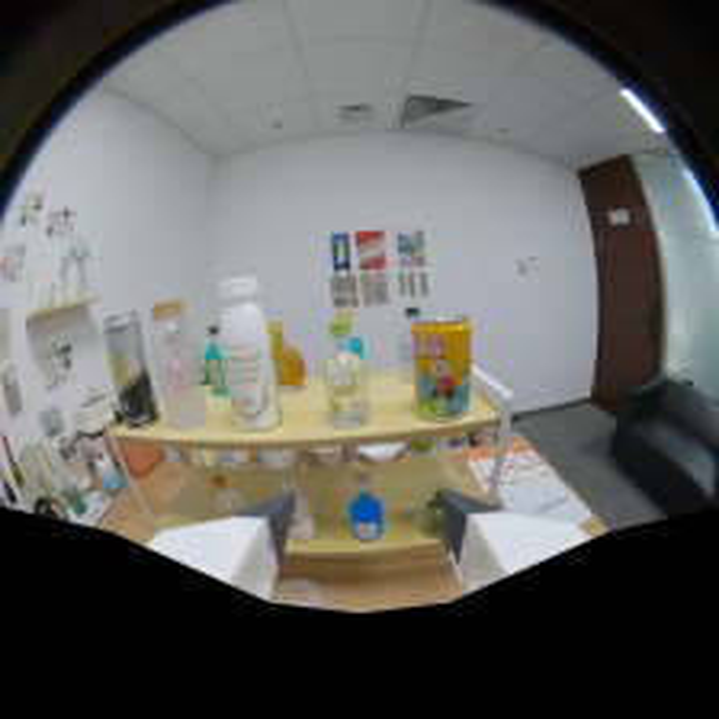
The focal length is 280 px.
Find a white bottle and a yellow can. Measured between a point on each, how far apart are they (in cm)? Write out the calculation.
White bottle: pixel (245, 354), depth: about 24.2 cm
Yellow can: pixel (441, 367), depth: about 23.7 cm
Difference in the image plane: about 17.5 cm
Depth difference = 24.2 - 23.7 = 0.5 cm
Distance = sqrt(difference in the image plane^2 + depth difference^2) = sqrt(17.5^2 + 0.5^2) = 17.5 cm
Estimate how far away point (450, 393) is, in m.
0.24
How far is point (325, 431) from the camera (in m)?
0.26
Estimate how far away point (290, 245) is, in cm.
192.5
